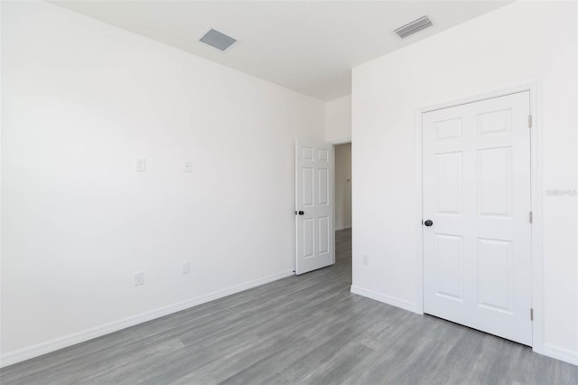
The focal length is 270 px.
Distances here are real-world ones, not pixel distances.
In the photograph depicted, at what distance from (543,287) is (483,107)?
157 centimetres

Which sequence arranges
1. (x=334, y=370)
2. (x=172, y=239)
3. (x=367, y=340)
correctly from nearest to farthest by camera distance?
(x=334, y=370) < (x=367, y=340) < (x=172, y=239)

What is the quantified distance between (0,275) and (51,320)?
53 cm

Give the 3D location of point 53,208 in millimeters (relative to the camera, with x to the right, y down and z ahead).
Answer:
(-1986, 133, 2248)

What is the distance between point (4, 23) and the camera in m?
2.04

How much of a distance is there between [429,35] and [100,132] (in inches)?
132

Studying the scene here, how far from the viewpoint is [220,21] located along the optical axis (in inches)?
97.2

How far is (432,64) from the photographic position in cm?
273

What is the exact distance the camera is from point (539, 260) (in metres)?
2.13

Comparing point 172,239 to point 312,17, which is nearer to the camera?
point 312,17

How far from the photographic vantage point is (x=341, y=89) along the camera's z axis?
4.13 meters

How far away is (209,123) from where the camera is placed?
3227 millimetres

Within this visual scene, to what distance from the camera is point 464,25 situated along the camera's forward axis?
2.51m

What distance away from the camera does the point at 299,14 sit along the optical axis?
93.0 inches

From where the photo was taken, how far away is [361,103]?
10.9ft

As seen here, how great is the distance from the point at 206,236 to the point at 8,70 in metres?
2.21

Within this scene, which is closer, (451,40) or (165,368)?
(165,368)

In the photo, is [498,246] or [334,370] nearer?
[334,370]

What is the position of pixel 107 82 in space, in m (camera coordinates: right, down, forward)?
(-1.71, -1.03, 2.50)

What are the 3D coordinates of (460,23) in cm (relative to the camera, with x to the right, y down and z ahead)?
(161, -160, 251)

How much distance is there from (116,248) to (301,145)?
8.87 ft

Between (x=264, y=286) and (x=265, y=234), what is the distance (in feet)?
2.32

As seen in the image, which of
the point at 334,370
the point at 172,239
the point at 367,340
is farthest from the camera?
the point at 172,239
